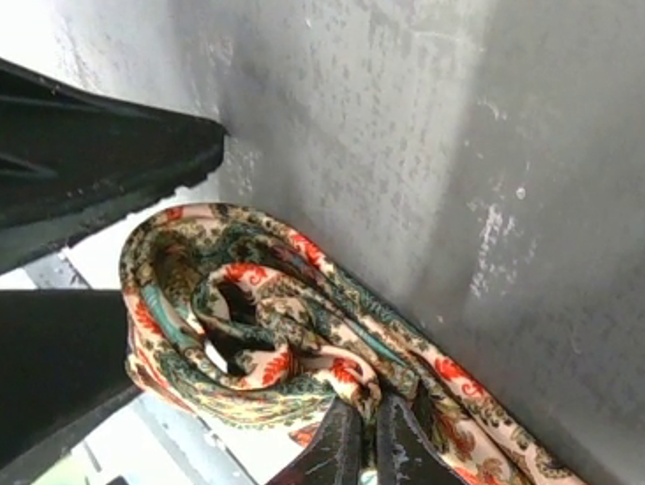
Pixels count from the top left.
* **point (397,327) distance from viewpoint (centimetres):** 13.3
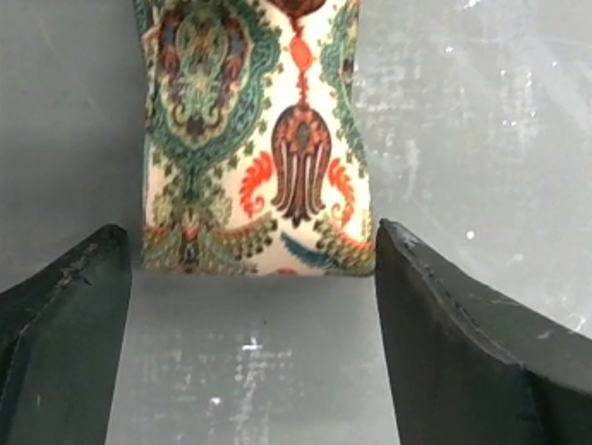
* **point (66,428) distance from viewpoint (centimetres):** 10.2
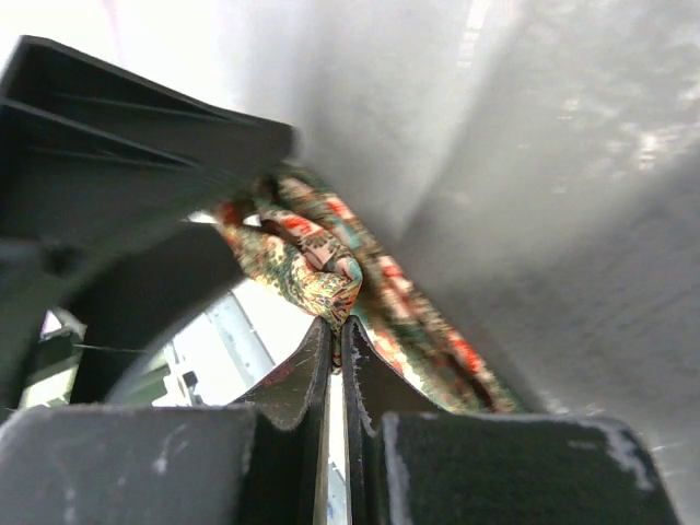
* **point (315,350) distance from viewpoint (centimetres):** 10.8
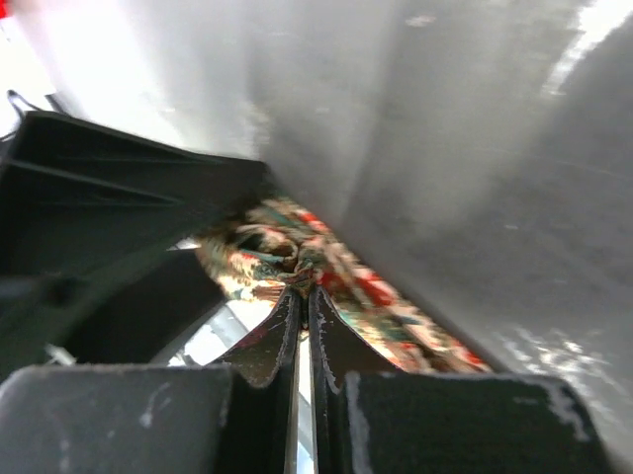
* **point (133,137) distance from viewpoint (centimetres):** 13.4
